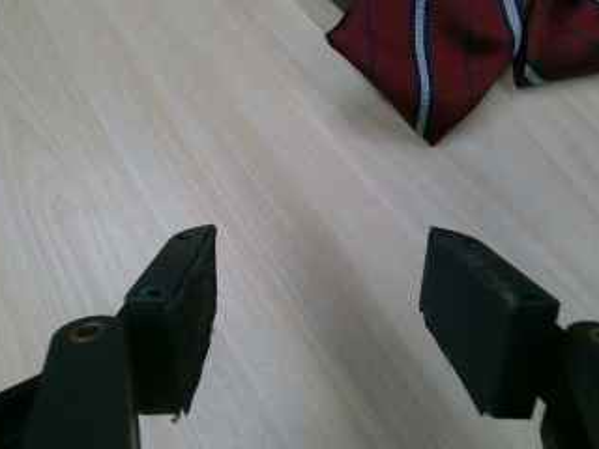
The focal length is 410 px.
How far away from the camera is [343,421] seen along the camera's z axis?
146mm

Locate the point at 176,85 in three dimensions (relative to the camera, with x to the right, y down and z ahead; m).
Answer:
(-0.058, -0.066, 0.190)

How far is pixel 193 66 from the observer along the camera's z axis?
7.54 inches

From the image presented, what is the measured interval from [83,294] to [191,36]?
0.131 meters

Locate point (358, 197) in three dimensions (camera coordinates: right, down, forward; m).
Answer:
(0.024, -0.011, 0.168)

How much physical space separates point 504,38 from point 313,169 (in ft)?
0.286

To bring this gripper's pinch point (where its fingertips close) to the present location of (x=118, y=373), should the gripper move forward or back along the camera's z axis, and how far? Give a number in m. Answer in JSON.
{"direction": "back", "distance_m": 0.055}

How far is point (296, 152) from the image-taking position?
0.175 metres

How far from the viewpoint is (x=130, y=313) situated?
68 millimetres

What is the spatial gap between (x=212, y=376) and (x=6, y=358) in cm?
9.0

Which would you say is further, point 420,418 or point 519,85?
point 519,85

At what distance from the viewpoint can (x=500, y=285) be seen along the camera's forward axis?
0.239 ft

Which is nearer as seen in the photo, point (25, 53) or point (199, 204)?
point (199, 204)

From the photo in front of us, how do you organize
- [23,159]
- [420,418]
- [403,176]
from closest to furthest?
[420,418] → [403,176] → [23,159]

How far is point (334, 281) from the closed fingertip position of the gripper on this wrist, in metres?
0.051

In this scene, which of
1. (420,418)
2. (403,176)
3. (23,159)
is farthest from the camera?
(23,159)

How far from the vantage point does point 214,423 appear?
150mm

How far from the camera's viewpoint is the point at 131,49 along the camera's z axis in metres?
0.198

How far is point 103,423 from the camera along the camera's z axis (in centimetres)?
4.9

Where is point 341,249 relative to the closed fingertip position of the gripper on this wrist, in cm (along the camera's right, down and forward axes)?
(1.3, 0.4, 5.0)

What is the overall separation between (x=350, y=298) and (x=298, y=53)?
11.4 cm

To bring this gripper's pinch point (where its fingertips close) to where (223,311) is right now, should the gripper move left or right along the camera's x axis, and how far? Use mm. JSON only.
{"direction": "left", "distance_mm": 34}

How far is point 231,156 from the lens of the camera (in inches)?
7.00

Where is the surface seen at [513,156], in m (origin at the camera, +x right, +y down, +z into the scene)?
(0.085, -0.027, 0.166)

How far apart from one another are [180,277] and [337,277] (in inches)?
3.62

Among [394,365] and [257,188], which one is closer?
[394,365]

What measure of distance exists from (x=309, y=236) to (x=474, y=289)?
0.091 m
